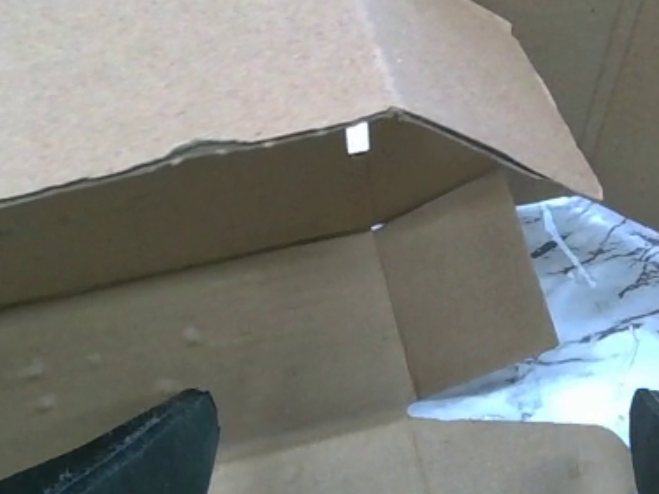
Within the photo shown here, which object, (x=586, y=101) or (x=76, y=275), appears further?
(x=76, y=275)

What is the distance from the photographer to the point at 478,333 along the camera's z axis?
0.18m

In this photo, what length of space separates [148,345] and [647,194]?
0.12 m

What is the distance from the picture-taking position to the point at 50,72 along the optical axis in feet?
0.35

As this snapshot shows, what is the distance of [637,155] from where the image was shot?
16.4cm

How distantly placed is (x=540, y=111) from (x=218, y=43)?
0.05 m

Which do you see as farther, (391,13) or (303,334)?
(303,334)

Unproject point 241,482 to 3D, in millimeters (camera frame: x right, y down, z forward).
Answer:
(-19, 54, 175)

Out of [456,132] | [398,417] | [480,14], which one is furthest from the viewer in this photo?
[398,417]

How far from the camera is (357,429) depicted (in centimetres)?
17.8

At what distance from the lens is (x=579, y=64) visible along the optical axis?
0.15 m

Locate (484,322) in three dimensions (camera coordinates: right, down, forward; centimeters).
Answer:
(3.8, 1.8, 18.2)

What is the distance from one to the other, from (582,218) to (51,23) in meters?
0.14

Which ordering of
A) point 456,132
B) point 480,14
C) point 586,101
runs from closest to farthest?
point 456,132
point 480,14
point 586,101

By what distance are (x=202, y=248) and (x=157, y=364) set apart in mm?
30

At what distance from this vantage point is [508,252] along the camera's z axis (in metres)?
0.18

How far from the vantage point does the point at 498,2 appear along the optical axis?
0.440 ft

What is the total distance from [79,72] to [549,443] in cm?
12.7

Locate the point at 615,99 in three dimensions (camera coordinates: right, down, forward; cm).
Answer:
(6.0, -3.1, 15.4)

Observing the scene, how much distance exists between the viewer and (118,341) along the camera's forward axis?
193 millimetres

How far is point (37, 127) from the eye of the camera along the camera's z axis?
0.333 feet

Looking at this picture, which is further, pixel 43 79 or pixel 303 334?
pixel 303 334

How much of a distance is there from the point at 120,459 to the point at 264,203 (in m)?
0.07
